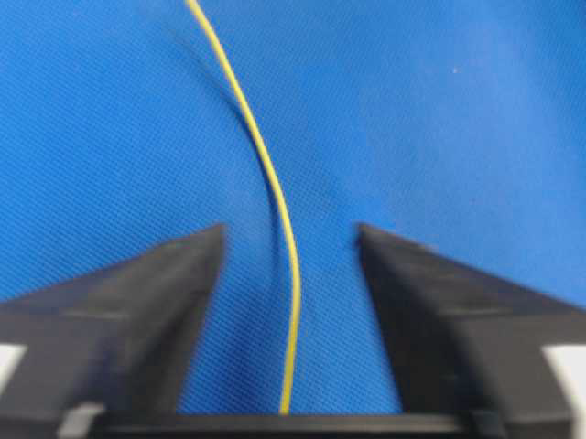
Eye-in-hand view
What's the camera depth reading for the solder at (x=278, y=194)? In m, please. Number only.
0.184
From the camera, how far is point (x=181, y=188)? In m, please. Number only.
0.181
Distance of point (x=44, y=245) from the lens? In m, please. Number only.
0.169
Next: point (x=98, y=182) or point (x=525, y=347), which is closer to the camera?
point (x=525, y=347)
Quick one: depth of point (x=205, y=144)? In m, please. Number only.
0.185
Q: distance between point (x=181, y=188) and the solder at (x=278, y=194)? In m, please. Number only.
0.030
